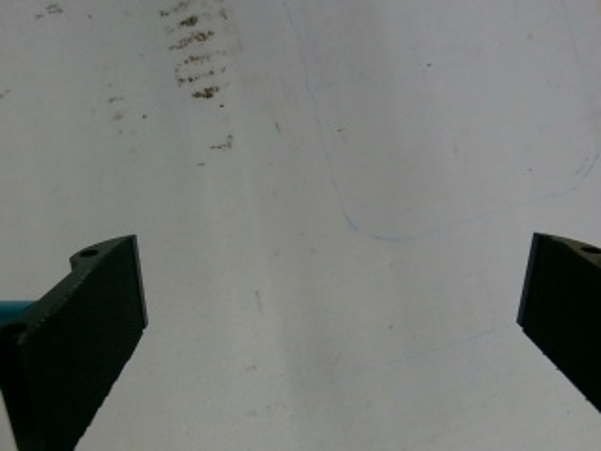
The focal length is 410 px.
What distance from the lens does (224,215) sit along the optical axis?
0.807ft

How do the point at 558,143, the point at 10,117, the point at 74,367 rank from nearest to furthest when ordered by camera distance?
the point at 74,367
the point at 10,117
the point at 558,143

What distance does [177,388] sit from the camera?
241 mm

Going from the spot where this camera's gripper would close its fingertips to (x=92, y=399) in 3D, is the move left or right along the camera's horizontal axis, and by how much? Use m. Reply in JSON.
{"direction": "left", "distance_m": 0.044}

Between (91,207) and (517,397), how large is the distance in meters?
0.289

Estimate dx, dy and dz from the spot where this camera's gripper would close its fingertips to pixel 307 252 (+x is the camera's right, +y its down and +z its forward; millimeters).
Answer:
(-1, 10, 138)

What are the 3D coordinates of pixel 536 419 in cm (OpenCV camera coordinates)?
(15.0, 12.4, 26.4)

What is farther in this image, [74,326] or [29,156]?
[29,156]

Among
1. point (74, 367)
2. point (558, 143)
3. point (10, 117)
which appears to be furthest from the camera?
point (558, 143)

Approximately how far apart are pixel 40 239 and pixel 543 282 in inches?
9.90

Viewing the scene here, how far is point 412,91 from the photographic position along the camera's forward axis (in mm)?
260

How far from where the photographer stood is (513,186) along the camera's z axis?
26.5 centimetres

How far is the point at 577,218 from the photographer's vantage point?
26.9 cm

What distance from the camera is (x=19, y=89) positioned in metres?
0.235

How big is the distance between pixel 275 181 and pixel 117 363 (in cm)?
17.5

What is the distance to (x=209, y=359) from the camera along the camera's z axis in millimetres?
243

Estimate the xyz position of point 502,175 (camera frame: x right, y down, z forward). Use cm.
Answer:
(12.9, -3.2, 26.5)

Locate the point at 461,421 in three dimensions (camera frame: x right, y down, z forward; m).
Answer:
(0.101, 0.123, 0.259)

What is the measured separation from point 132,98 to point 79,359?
0.207m

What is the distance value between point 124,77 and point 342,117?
13.5cm

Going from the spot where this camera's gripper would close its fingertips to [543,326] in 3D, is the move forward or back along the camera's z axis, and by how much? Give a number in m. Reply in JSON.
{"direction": "back", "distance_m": 0.019}

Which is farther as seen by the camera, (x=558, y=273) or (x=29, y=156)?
(x=29, y=156)

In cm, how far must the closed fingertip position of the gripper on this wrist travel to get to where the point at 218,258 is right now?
14.4

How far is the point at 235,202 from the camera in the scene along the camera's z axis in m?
0.247

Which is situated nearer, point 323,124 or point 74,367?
point 74,367

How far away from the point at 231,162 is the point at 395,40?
129 millimetres

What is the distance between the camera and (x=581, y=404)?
0.267 metres
